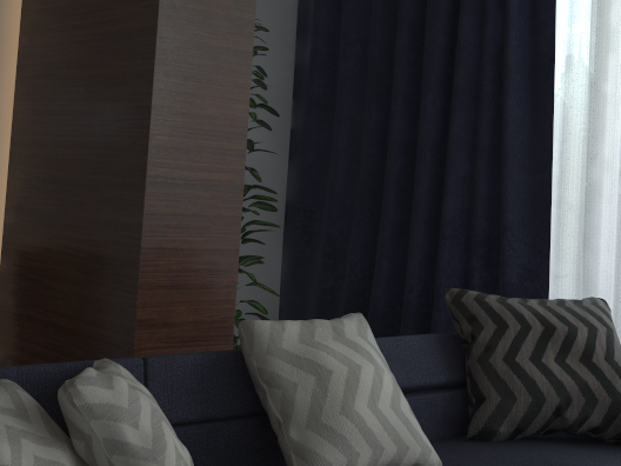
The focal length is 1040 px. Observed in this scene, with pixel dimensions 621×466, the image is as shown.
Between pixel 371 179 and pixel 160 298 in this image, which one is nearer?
pixel 160 298

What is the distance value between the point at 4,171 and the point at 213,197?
3.92 feet

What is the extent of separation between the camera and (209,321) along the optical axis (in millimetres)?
3917

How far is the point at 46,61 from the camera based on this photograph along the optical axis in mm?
4202

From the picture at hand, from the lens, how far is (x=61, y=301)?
405cm

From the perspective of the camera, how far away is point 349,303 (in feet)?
17.0

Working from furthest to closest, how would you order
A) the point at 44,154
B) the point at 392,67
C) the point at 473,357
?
the point at 392,67
the point at 44,154
the point at 473,357

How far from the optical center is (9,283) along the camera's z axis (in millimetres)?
4363

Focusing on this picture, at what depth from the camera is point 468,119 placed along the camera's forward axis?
15.4ft

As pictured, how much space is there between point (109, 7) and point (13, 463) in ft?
7.58

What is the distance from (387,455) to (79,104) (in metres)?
1.99

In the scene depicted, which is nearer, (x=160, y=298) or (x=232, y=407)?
(x=232, y=407)

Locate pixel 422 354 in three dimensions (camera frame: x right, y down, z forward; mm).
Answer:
(347, 373, 3324)

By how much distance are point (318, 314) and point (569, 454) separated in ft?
7.71

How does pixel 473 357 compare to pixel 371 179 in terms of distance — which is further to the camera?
pixel 371 179

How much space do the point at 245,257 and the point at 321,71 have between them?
1.26 meters

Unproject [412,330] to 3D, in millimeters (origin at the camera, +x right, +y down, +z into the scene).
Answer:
(463, 437, 4873)

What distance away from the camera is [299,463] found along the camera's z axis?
2.56 m

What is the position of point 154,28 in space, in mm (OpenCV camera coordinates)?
(-557, -727, 3643)

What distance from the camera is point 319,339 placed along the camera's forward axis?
9.13 ft

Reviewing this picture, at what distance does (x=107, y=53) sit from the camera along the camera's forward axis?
3.86m

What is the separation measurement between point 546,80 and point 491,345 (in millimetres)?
1504

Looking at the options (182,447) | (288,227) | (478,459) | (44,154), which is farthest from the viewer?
(288,227)
